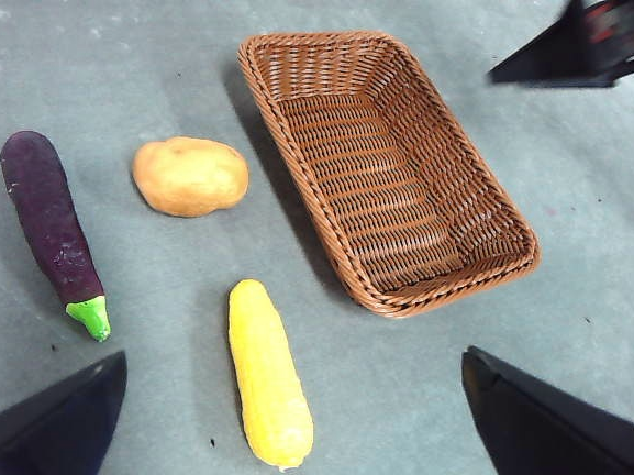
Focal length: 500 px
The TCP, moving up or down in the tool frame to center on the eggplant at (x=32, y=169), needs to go 0.9 centimetres up.
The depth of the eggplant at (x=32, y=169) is 36.2 centimetres.
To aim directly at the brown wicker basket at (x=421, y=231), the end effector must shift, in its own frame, down.
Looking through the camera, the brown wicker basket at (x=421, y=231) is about 48.4 centimetres away.
